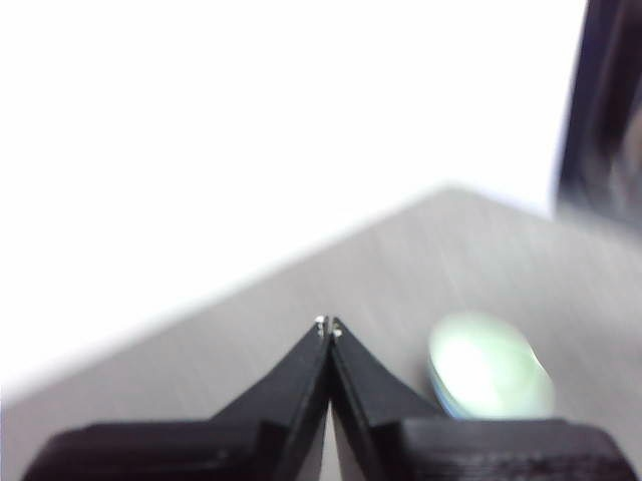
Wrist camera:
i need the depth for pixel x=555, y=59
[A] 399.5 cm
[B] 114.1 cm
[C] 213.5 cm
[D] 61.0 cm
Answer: [B] 114.1 cm
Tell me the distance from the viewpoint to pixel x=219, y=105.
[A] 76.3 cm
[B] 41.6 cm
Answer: [A] 76.3 cm
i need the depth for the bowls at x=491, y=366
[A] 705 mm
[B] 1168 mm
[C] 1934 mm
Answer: [A] 705 mm
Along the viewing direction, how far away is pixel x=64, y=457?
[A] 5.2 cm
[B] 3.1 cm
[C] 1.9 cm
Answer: [A] 5.2 cm
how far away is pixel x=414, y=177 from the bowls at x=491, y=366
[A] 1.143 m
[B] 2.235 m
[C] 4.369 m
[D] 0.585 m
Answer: [D] 0.585 m
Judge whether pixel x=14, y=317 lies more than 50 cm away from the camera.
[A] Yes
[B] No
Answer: [A] Yes
